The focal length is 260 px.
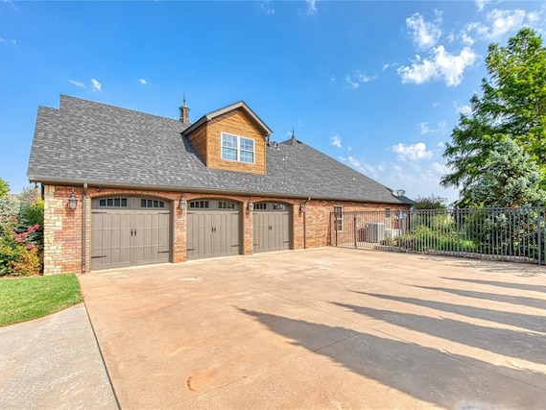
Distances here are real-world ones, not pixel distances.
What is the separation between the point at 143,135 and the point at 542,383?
43.9 ft

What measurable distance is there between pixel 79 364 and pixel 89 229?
6668 millimetres

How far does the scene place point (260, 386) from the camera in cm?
255

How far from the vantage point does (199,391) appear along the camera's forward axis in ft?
8.13

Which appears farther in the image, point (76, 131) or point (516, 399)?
point (76, 131)

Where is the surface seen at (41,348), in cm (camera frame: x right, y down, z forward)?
(-304, 188, 338)

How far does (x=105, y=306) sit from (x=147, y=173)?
5.80 m

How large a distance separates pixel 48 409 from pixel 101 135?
416 inches

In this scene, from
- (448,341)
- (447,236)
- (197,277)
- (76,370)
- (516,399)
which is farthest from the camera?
(447,236)

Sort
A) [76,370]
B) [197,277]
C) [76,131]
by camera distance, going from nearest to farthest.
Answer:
[76,370] < [197,277] < [76,131]

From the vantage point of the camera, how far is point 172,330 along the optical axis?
3.90 metres

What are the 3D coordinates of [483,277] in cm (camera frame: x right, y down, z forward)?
(604, 208, 766)

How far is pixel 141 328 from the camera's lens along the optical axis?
3.96 metres

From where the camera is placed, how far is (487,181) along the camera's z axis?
477 inches

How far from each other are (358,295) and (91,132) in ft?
37.1

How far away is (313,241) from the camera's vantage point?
1479 cm

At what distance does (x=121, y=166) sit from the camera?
937 cm

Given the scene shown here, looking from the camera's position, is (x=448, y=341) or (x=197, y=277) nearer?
(x=448, y=341)

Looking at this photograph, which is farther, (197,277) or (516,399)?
(197,277)

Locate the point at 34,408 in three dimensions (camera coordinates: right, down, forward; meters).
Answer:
(-2.10, 1.79, 2.26)

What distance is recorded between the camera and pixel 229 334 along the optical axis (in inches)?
147

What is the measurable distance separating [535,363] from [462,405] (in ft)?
4.92

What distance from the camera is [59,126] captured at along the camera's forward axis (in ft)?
32.1
